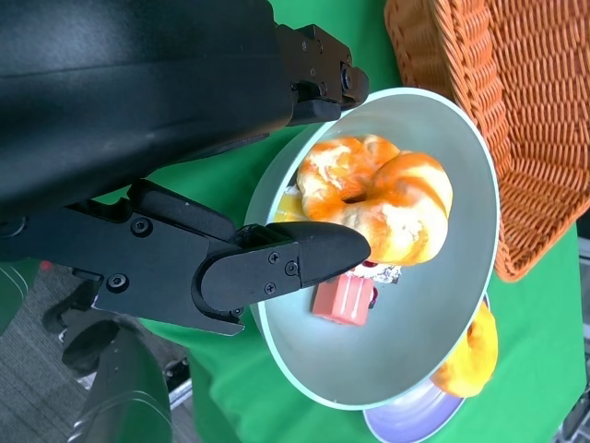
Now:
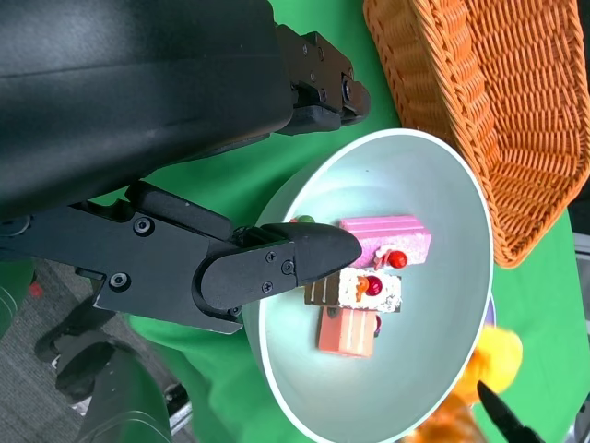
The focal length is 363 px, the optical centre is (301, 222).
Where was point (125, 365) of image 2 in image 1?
[129, 344]
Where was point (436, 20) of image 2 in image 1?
[457, 35]
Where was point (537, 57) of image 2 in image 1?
[559, 69]
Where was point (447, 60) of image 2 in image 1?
[464, 75]
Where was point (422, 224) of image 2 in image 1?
moved
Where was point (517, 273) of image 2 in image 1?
[519, 281]
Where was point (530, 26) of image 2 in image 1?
[554, 36]
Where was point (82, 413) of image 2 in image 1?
[87, 387]
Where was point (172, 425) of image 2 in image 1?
[172, 401]
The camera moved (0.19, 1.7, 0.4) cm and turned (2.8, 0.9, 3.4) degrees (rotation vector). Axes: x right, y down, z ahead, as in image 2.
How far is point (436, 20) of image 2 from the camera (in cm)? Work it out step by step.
Same point in image 1: (457, 35)
Lens distortion: small
With the camera's turn undone = (457, 35) rotated by (-2.8, -0.9, -3.4) degrees = (436, 50)
Shift in y = 50 - 20 = 30 px
Pixels from centre = 50 - 222 = -172 px
Depth = (focal length * move down - pixels from centre * move ahead) / shift = (363 * 1.7 - (-172) * 0.4) / 30 = (617.1 - (-68.8)) / 30 = 685.9 / 30 = 22.9 cm
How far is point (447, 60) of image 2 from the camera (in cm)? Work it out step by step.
Same point in image 1: (464, 75)
Lens distortion: small
With the camera's turn undone = (464, 75) rotated by (-2.8, -0.9, -3.4) degrees = (446, 87)
Shift in y = 87 - 60 = 27 px
Pixels from centre = 87 - 222 = -135 px
Depth = (focal length * move down - pixels from centre * move ahead) / shift = (363 * 1.7 - (-135) * 0.4) / 27 = (617.1 - (-54)) / 27 = 671.1 / 27 = 24.9 cm
